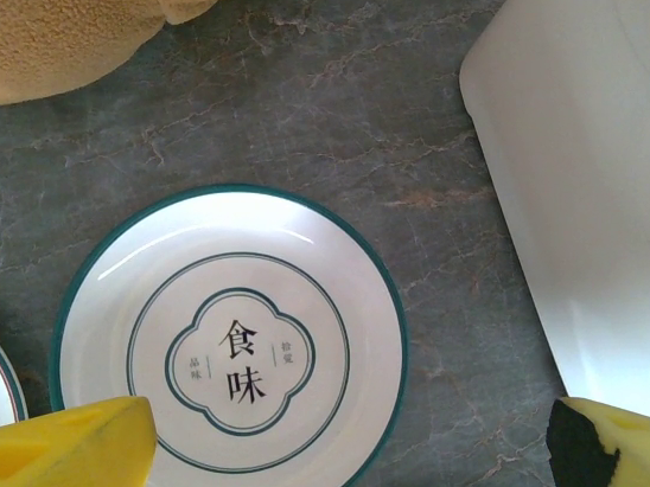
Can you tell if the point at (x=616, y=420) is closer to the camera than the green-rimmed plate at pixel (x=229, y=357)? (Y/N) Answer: Y
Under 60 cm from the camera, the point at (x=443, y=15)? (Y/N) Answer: Y
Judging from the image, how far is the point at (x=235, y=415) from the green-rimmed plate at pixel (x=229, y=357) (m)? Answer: 0.031 m
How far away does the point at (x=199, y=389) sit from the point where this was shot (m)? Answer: 0.247 m
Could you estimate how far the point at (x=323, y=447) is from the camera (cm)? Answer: 25.0 cm
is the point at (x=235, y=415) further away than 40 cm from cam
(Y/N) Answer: N
